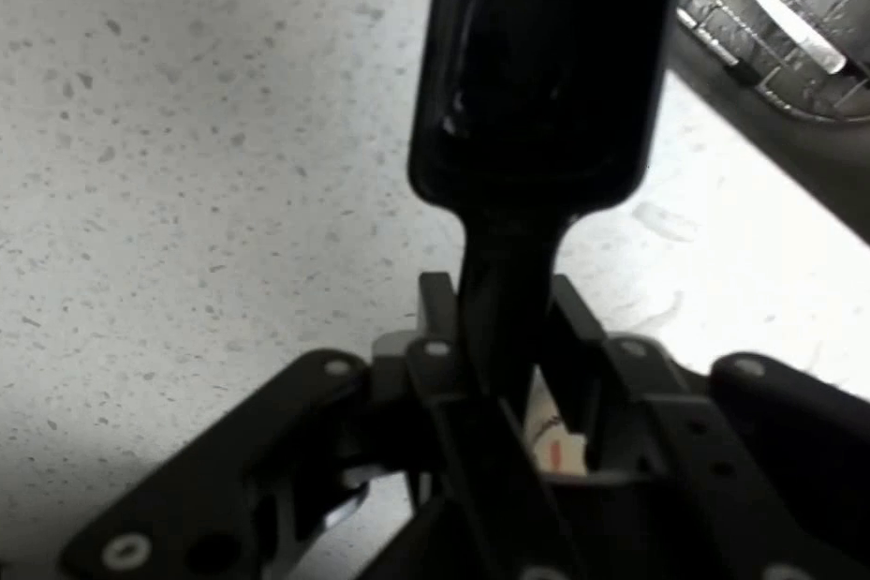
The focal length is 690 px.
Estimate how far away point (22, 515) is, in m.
0.28
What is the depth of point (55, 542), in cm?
29.6
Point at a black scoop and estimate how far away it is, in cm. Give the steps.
Position in the image: (549, 61)
Opposite edges: (413, 131), (644, 170)
Span in pixels = √((644 - 413)² + (170 - 131)²) = 234 px
Physical span ≈ 4.4 cm
Depth = focal length × physical span / span in pixels = 690 × 4.4 / 234 = 13.0 cm
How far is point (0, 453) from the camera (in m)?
0.26
